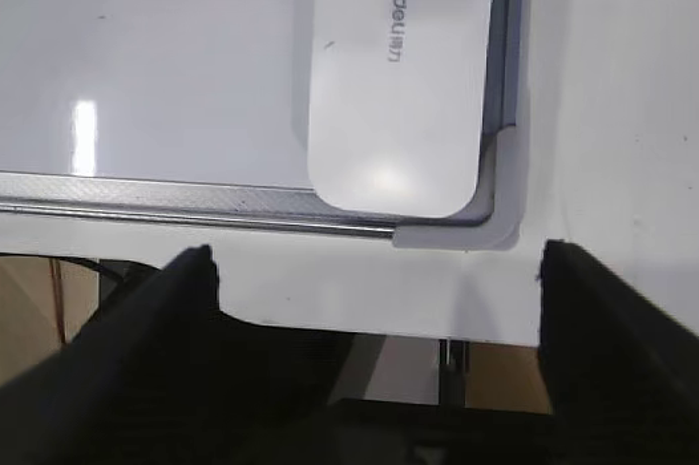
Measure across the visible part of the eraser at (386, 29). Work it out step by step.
Actual size ≈ 6.0 cm
Edges: (314, 24), (488, 38)
Apparent size = √((488 - 314)² + (38 - 24)²) = 175 px
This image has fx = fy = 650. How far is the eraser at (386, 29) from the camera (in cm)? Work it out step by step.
Distance from the camera = focal length × actual size / apparent size = 650 × 6.0 / 175 = 22.3 cm
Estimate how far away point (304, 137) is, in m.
0.27
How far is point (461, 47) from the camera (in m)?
0.22
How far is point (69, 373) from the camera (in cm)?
7.8
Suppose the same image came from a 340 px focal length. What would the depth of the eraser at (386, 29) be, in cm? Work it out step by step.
Distance from the camera = focal length × actual size / apparent size = 340 × 6.0 / 175 = 11.7 cm
